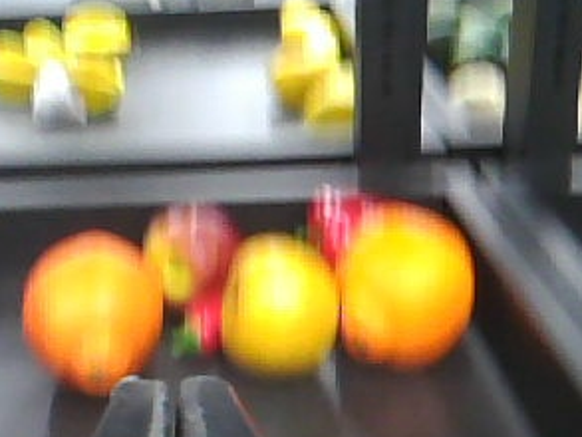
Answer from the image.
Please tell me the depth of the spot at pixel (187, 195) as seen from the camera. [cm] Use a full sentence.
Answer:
As far as I can tell, the spot at pixel (187, 195) is 80.5 centimeters from the camera.
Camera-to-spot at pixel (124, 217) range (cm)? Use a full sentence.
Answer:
The camera is separated from the spot at pixel (124, 217) by 80.1 centimeters.
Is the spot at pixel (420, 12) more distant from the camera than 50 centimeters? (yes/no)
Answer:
Yes
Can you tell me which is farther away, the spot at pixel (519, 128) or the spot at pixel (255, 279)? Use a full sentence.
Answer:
Between the spot at pixel (255, 279) and the spot at pixel (519, 128), the one that lies farther from the camera is the spot at pixel (519, 128).
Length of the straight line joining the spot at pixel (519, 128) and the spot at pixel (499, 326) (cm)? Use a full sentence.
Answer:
The actual distance between the spot at pixel (519, 128) and the spot at pixel (499, 326) is close to 24.6 centimeters.
